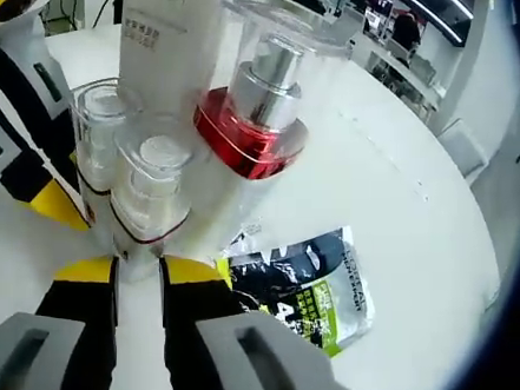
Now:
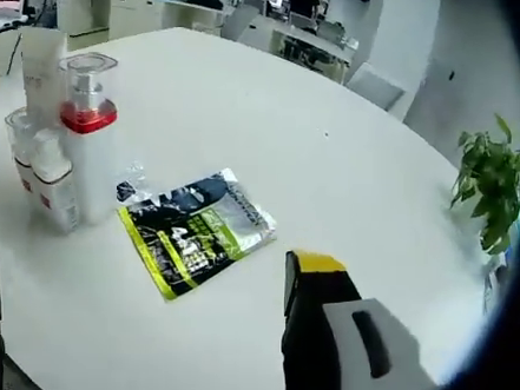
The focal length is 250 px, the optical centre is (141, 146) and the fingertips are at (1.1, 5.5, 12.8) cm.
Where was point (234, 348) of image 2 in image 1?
out of view
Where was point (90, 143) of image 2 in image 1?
[247, 196]
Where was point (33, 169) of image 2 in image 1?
[113, 203]
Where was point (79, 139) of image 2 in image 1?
[228, 180]
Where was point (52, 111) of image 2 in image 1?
[174, 101]
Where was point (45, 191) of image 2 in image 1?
[129, 248]
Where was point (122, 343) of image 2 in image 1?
out of view
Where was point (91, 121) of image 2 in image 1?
[265, 159]
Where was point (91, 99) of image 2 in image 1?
[277, 106]
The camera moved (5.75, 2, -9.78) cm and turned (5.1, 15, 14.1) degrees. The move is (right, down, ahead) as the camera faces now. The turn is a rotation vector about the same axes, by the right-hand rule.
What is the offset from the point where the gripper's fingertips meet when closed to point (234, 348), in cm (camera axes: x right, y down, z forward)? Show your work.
Match in image 1: out of view, so can't triangulate
Depth by eye ≈ 14.9 cm
Right of the camera ≈ 7.9 cm
Down from the camera ≈ 17.2 cm
Offset = (right, down, depth) - fingertips = (7.9, 17.2, 14.9) - (1.1, 5.5, 12.8) = (6.8, 11.7, 2.1) cm
Between the fingers? no
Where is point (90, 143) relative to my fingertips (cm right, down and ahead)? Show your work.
Match in image 1: (247, 196)
Lens distortion: small
Corrected for the turn = (247, 196) rotated by (-5.1, -15, -14.1) degrees = (189, 196)
Shift in x = 189 - 90 = 99 px
Pixels from centre = 189 - 141 = 48 px
Depth = (focal length * move right - pixels from centre * move ahead) / shift = (250 * 5.75 - 48 * (-9.78)) / 99 = (1437.5 - (-469.44)) / 99 = 1906.94 / 99 = 19.3 cm
Right of the camera = (x - centre x) * depth / focal length = (90 - 141) * 19.3 / 250 = -3.9 cm
Down from the camera = (y - centre y) * depth / focal length = (143 - 146) * 19.3 / 250 = -0.2 cm
Offset = (right, down, depth) - fingertips = (-3.9, -0.2, 19.3) - (1.1, 5.5, 12.8) = (-5.0, -5.7, 6.5) cm
Between the fingers? no
